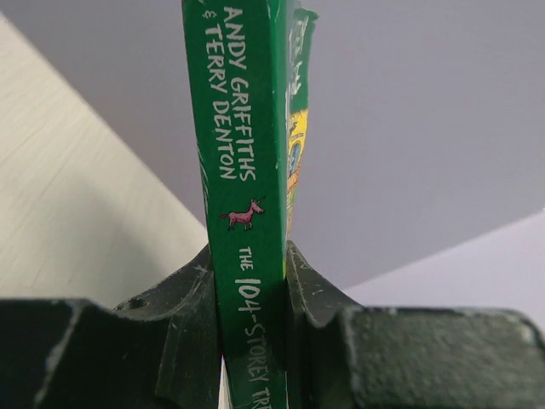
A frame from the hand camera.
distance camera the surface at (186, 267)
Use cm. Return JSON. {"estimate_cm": 10.6}
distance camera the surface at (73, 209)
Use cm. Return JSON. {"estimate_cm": 21.4}
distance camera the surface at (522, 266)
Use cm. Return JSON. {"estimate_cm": 71.6}
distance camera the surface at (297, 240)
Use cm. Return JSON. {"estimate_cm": 72.6}
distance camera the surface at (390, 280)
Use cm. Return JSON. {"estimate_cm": 83.1}
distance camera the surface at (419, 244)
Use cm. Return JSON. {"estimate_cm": 78.3}
